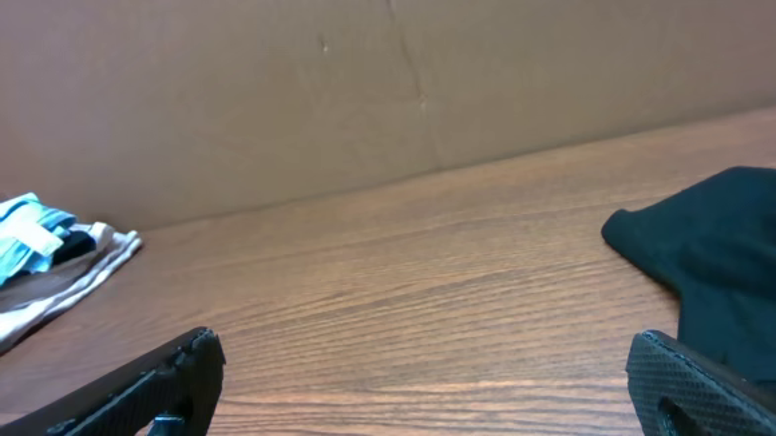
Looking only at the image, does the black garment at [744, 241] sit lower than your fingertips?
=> No.
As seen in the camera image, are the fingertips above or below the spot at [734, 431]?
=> The fingertips appear above the spot at [734, 431] in the camera image.
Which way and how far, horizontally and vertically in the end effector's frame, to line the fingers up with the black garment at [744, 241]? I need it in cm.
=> Aligning the claw with the black garment at [744, 241] in the gripper's own frame takes 23 cm right and 9 cm down.
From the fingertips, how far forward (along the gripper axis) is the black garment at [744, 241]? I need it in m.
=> Approx. 0.20 m.
